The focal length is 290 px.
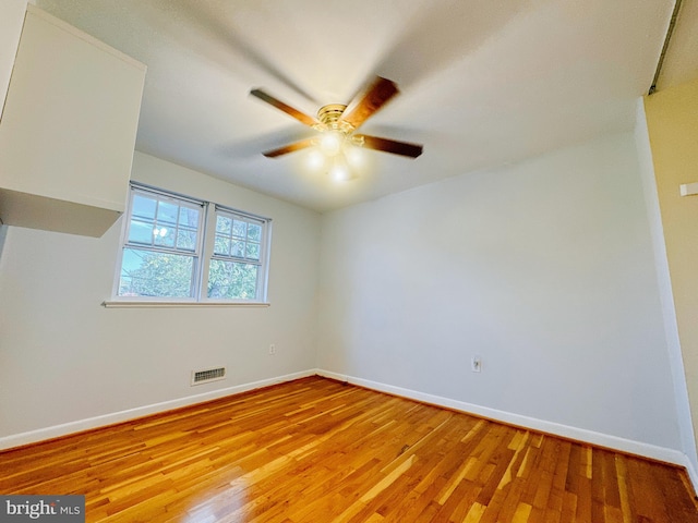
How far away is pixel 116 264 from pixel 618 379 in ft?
13.8

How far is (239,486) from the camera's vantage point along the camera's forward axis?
1639 mm

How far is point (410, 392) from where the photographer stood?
10.7ft

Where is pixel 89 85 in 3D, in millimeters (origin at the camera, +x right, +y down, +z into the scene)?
(-1086, -739, 1215)

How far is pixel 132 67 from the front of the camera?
1.31m

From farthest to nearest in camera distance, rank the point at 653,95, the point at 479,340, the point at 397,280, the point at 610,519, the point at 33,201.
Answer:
1. the point at 397,280
2. the point at 479,340
3. the point at 653,95
4. the point at 610,519
5. the point at 33,201

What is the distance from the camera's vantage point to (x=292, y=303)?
13.3 ft

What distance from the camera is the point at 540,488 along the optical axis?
66.4 inches

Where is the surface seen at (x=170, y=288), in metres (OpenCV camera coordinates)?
(-1.84, 0.28, 3.00)

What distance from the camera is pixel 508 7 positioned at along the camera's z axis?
1333 mm

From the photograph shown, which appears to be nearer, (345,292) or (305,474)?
(305,474)

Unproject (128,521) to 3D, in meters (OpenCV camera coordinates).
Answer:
(-1.03, 1.21, 1.35)

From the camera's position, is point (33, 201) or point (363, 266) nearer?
point (33, 201)

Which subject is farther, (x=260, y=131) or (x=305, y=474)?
(x=260, y=131)

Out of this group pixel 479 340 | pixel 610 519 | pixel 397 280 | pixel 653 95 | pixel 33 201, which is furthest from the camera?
pixel 397 280

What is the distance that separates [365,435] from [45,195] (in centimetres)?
243

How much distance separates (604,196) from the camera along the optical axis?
2359mm

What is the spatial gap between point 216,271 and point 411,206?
245cm

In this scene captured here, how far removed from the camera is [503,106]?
2006mm

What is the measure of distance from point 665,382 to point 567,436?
2.55 feet

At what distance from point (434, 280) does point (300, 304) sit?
76.0 inches

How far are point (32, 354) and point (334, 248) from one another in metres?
3.17

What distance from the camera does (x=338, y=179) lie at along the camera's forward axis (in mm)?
2383
